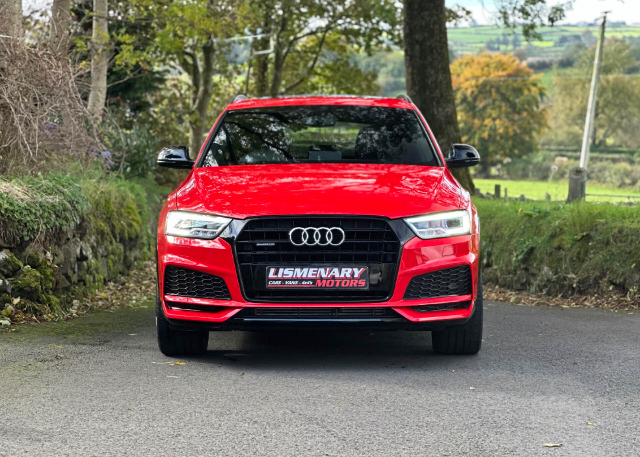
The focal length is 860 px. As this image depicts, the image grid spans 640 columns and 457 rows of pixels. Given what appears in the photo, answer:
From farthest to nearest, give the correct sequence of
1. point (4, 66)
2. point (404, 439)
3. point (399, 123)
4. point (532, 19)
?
1. point (532, 19)
2. point (4, 66)
3. point (399, 123)
4. point (404, 439)

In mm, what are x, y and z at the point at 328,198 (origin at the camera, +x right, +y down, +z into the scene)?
(54, -191, 5492)

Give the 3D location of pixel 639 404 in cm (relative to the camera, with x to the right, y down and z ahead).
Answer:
(178, 98, 480)

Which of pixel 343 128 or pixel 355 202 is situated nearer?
pixel 355 202

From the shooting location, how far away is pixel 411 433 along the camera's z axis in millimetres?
4227

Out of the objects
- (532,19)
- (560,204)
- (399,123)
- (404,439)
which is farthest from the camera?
(532,19)

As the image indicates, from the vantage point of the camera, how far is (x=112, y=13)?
19469 millimetres

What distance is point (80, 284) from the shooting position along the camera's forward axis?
28.2 ft

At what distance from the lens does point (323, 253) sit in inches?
211

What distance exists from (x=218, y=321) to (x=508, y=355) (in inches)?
84.9

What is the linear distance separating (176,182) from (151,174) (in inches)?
200

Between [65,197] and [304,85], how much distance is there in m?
27.0

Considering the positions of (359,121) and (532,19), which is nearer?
(359,121)

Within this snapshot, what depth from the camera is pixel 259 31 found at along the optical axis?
30875 mm

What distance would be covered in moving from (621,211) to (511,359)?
3861 mm

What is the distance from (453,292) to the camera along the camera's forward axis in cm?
555

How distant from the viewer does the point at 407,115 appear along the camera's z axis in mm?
7234

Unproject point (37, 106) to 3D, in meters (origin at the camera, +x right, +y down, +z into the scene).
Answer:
(-2.94, -1.27, 8.96)

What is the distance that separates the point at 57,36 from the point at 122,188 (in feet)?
8.15

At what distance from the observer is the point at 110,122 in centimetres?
1490

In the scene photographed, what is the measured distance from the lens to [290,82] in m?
36.2

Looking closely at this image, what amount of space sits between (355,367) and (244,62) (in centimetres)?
2967
